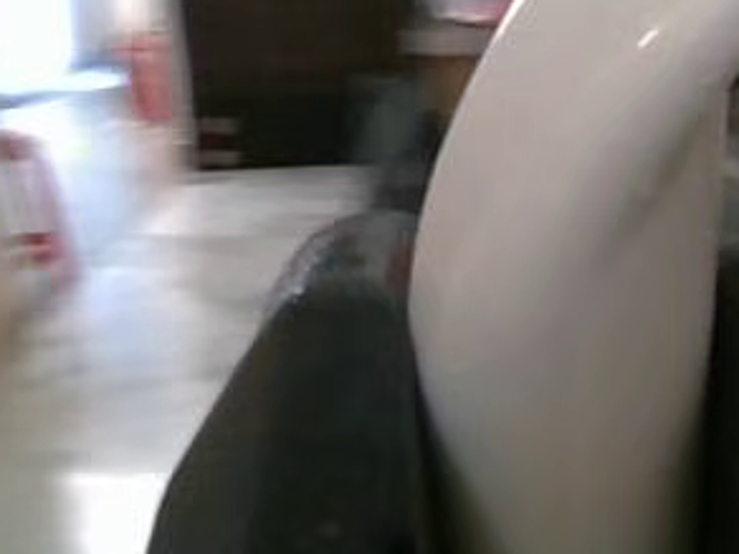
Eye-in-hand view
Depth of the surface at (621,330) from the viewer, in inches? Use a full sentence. The range from the camera to the surface at (621,330) is 2.4 inches.
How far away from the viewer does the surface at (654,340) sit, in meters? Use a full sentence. The estimated depth of the surface at (654,340) from the camera is 0.061 meters.
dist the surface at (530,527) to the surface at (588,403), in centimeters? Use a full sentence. The segment joining the surface at (530,527) and the surface at (588,403) has a length of 1.1 centimeters.
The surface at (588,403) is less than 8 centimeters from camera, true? yes
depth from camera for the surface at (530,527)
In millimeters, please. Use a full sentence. The surface at (530,527) is at a depth of 68 millimeters.
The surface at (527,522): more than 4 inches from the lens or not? no
